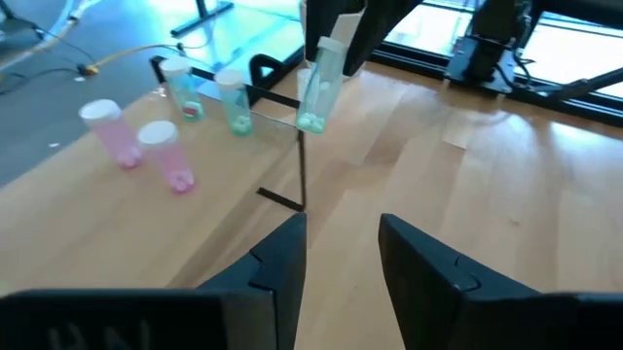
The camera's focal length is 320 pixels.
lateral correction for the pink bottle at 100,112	7 inches to the left.
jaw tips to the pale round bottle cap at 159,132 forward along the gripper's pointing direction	6 inches.
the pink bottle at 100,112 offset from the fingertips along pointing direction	7 inches.
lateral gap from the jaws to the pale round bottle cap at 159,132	5 inches to the left.
